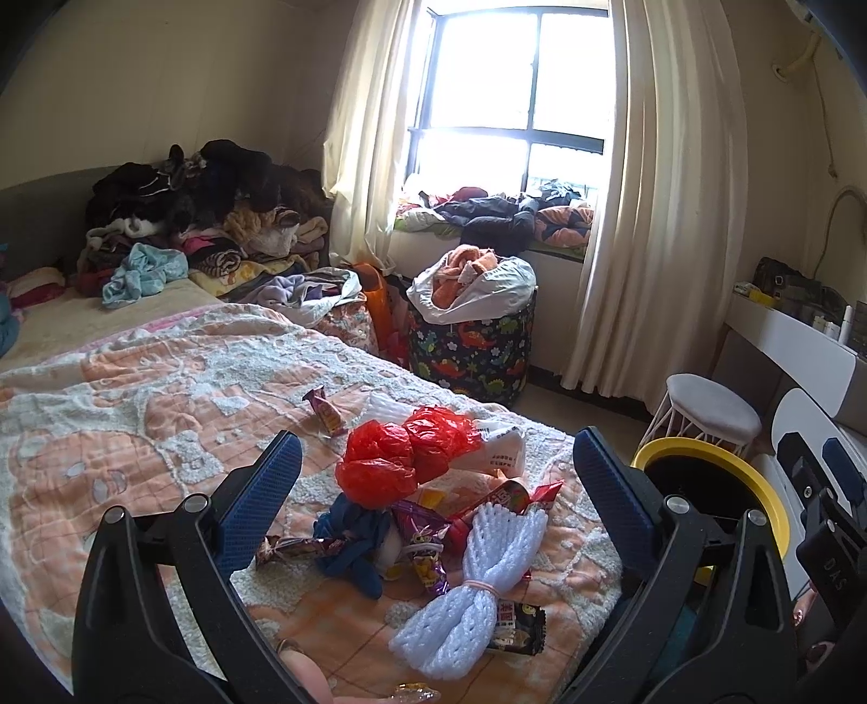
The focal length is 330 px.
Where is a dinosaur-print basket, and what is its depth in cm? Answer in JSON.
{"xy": [480, 360], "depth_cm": 123.6}
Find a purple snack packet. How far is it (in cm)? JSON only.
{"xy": [422, 529], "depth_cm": 22.1}
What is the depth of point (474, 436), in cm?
29.3
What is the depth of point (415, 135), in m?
2.28
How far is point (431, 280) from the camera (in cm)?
128.7
